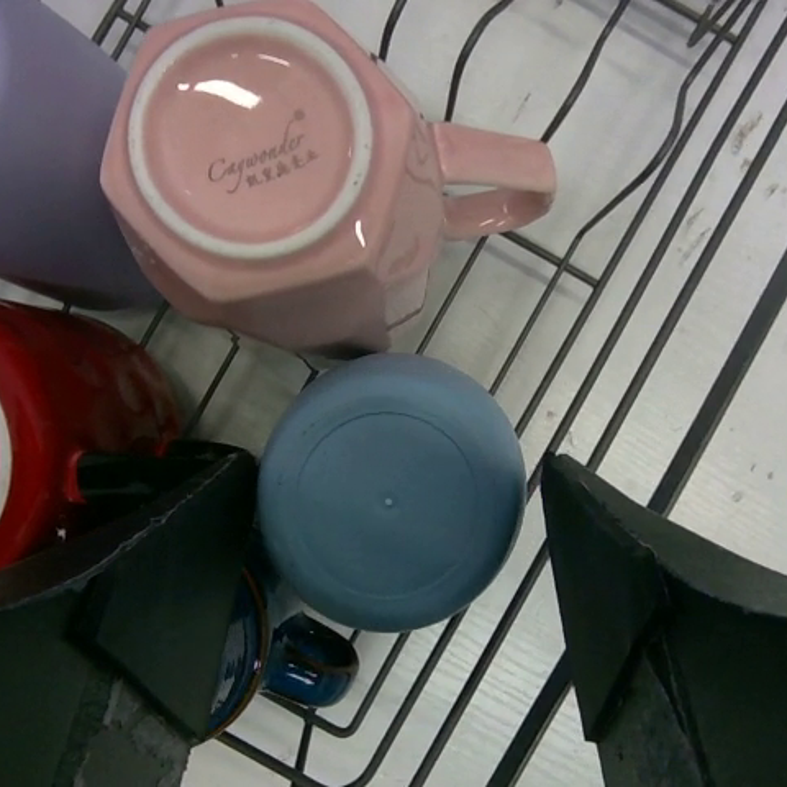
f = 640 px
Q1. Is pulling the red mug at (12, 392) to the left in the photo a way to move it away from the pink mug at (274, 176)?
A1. yes

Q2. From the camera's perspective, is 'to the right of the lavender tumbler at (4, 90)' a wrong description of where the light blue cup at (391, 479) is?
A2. no

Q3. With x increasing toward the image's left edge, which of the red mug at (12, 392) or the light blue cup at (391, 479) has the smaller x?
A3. the light blue cup

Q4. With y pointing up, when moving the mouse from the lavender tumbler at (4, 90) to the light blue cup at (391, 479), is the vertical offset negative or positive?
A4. negative

